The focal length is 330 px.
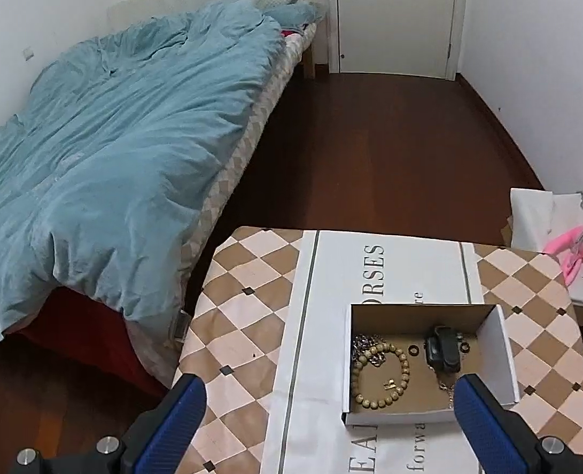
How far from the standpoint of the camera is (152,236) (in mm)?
424

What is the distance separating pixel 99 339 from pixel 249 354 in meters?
0.34

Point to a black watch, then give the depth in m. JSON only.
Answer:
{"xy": [441, 348], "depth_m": 0.311}

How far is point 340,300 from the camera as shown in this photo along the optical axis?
424 mm

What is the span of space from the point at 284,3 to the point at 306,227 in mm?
1499

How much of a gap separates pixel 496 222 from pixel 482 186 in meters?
0.22

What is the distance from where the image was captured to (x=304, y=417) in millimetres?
326

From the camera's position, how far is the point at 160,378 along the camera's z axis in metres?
0.52

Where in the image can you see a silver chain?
(363, 348)

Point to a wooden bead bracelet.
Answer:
(382,375)

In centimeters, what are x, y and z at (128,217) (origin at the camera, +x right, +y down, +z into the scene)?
(-22.5, -3.3, 41.4)

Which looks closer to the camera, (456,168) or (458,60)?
(456,168)

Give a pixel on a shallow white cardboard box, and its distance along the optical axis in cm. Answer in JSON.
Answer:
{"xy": [507, 348], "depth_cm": 27.4}

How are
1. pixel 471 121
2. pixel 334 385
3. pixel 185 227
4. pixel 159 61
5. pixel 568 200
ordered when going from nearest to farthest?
pixel 334 385 < pixel 185 227 < pixel 568 200 < pixel 159 61 < pixel 471 121

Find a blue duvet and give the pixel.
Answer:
(96,150)

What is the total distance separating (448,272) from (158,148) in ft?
1.60

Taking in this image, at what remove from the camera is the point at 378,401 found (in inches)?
12.76

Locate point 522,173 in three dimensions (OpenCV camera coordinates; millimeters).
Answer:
(1055, -337, 1239)

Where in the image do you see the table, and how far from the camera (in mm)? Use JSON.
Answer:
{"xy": [539, 305], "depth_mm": 369}

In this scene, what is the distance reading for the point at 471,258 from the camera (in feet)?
1.45

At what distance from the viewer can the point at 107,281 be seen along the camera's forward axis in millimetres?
393

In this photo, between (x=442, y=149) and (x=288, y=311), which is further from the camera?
(x=442, y=149)

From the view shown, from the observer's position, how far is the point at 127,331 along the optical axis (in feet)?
1.55
